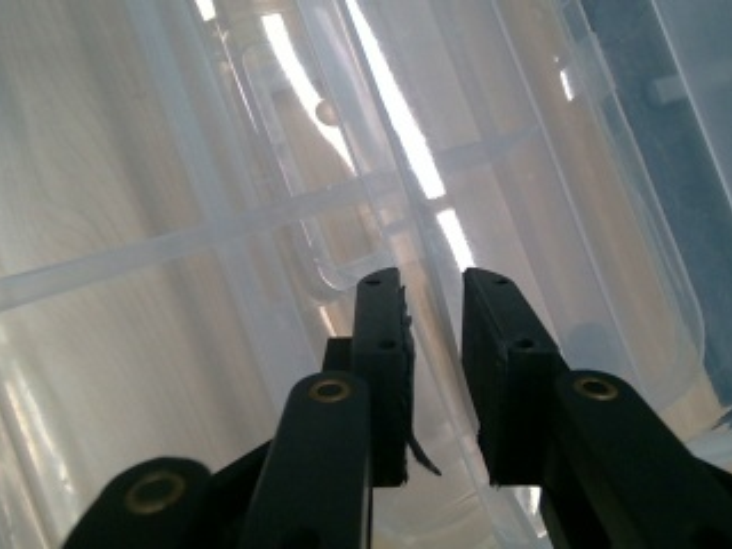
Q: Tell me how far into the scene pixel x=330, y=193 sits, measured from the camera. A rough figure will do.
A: The z-distance from the camera to pixel x=330, y=193 is 0.26 m.
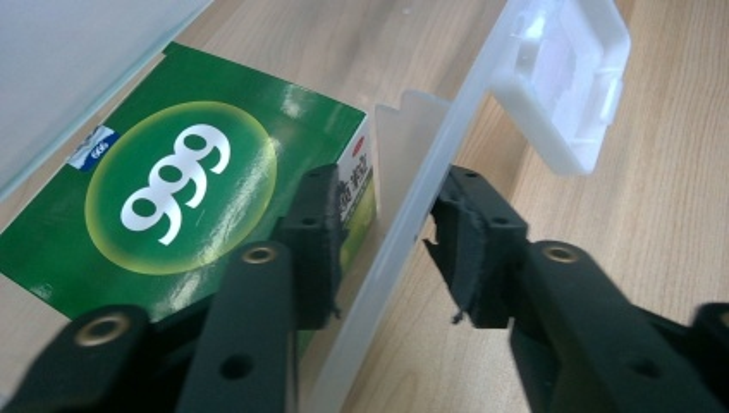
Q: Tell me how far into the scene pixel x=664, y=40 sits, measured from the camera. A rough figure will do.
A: The z-distance from the camera to pixel x=664, y=40 is 0.22 m.
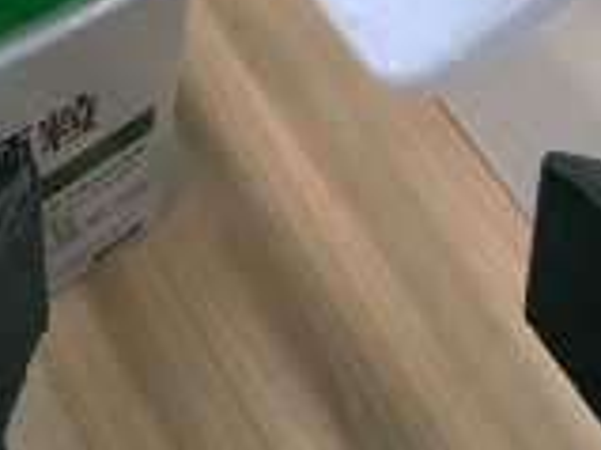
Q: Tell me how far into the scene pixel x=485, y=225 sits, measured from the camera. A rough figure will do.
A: The z-distance from the camera to pixel x=485, y=225 is 0.17 m.
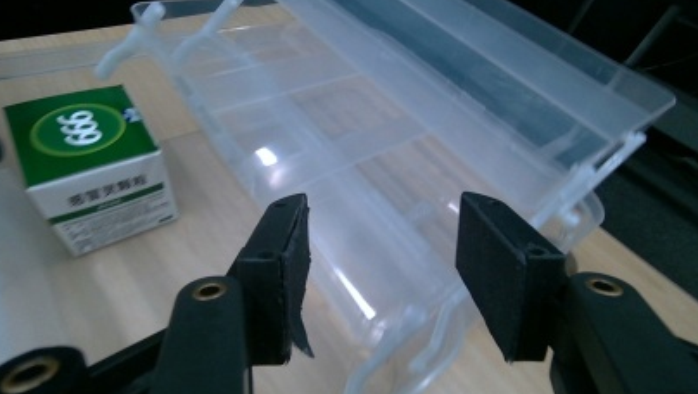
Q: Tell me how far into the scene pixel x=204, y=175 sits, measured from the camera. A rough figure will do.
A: The z-distance from the camera to pixel x=204, y=175 is 0.35 m.
